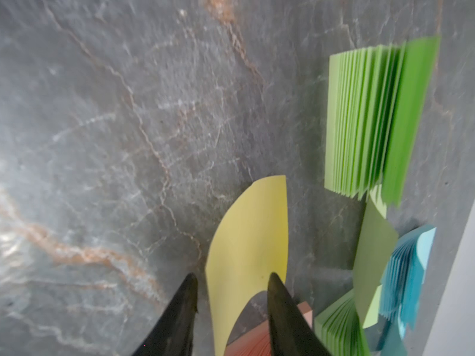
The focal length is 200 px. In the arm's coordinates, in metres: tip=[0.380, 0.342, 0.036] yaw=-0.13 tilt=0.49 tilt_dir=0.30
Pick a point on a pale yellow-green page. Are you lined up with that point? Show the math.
Pale yellow-green page: at (248, 246)
Spot straight below the gripper: (216, 261)
Gap right in the picture ≈ 0.020 m
Gap up in the picture ≈ 0.004 m
Picture right, in the arm's axes = (cos(yaw), sin(yaw)) = (cos(-0.13), sin(-0.13)) = (0.992, -0.130)
Picture up, in the arm's axes = (-sin(yaw), cos(yaw)) = (0.130, 0.992)
Move = gap right × picture right + gap up × picture up = 0.020 × (0.992, -0.130) + 0.004 × (0.130, 0.992) = (0.020, 0.001) m
Goal = tip + move = (0.380, 0.342) + (0.020, 0.001) = (0.400, 0.343) m
Length of the move = √(0.020² + 0.001²) = 0.02002 m
Lined up (within 0.02 m)? 0.02002 ≥ 0.02, so no
